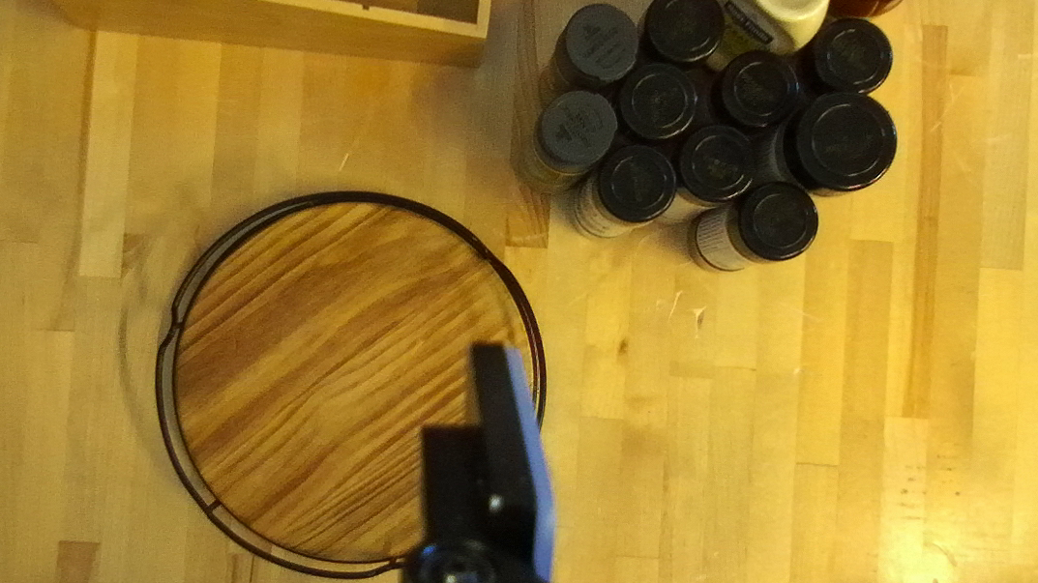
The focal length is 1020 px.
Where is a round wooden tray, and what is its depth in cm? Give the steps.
Location: (336, 304)
Edges: (205, 510), (468, 231)
Apparent size = √((468 − 205)² + (510 − 231)²) = 383 px
Actual size ≈ 24.5 cm
Depth = focal length × actual size / apparent size = 1020 × 24.5 / 383 = 65.2 cm
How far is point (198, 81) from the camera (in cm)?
67.9
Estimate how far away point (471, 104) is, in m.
0.675
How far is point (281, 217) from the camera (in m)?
0.652
